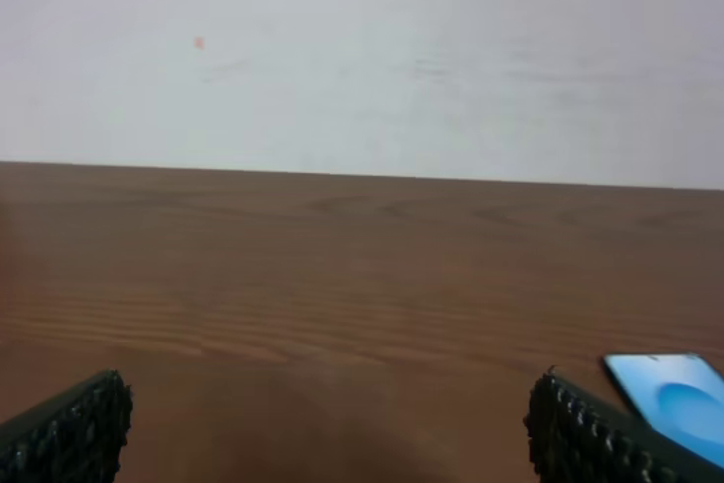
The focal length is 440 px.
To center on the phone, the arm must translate right.
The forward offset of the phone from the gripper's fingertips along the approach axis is 14.4 cm.
